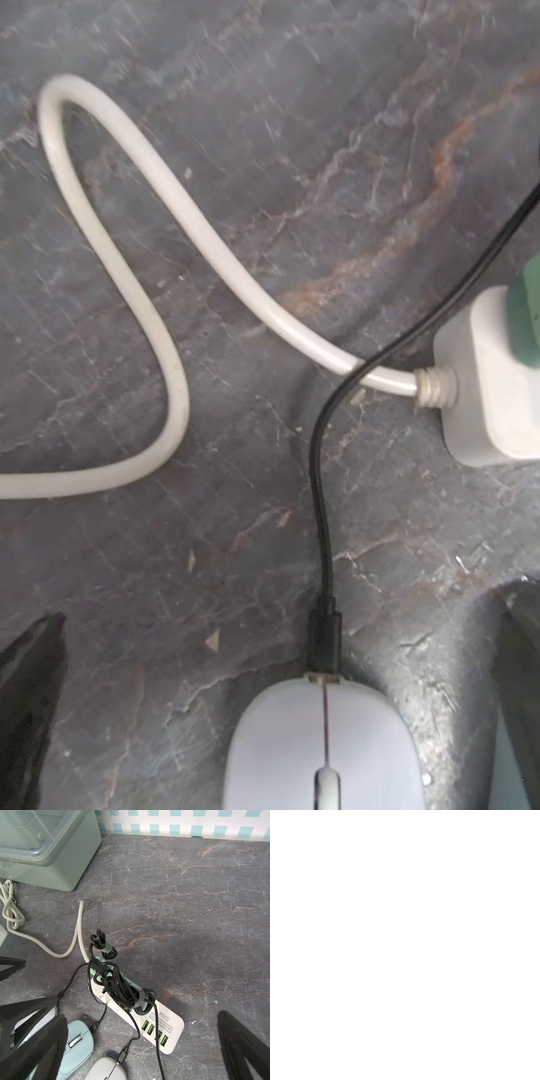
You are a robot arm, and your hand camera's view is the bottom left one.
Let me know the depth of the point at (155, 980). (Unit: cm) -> 27cm.
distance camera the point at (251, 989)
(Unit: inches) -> 9in.
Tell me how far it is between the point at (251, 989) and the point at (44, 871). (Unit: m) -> 0.44m.
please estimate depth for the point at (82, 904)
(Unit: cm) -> 35cm.
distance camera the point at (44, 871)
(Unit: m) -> 0.32m.
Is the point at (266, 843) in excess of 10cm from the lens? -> Yep.
